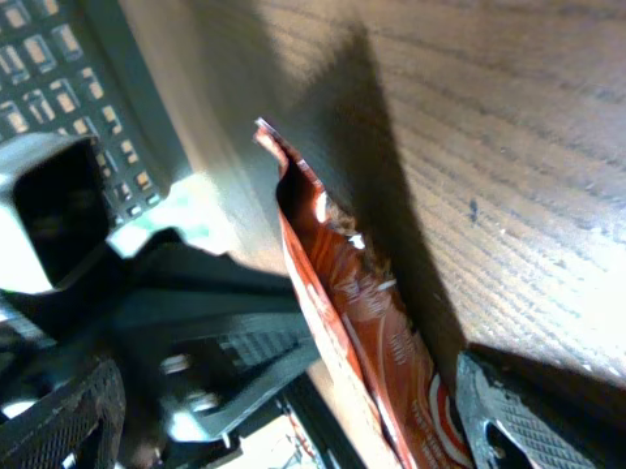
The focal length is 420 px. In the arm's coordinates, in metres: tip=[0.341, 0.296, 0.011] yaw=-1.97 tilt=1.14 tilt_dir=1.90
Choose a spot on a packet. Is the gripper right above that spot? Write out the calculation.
Packet: at (372, 347)
Going straight down, the gripper lands at: (375, 331)
Error right in the image ~ 0.003 m
Error up in the image ~ 0.002 m
Image right, in the arm's axes = (cos(yaw), sin(yaw)) = (cos(-1.97), sin(-1.97)) = (-0.389, -0.921)
Image up, in the arm's axes = (-sin(yaw), cos(yaw)) = (0.921, -0.389)
Move = error right * image right + error up * image up = 0.003 * (-0.389, -0.921) + 0.002 * (0.921, -0.389) = (0.001, -0.004) m
New position = tip + move = (0.341, 0.296) + (0.001, -0.004) = (0.342, 0.292) m
Distance to move = sqrt(0.001**2 + (-0.004)**2) = 0.004 m
Lined up (within 0.02 m)? 0.004 < 0.02, so yes
